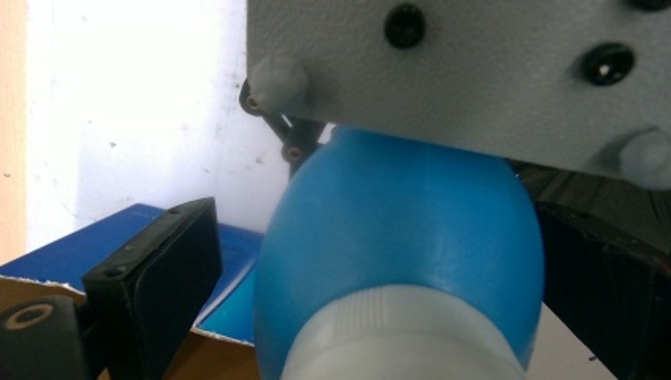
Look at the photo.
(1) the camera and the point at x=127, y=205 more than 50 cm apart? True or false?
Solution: false
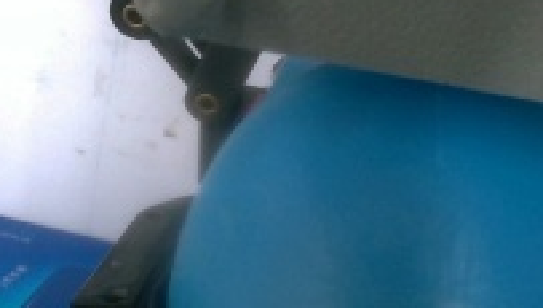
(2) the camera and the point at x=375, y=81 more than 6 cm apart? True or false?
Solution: true
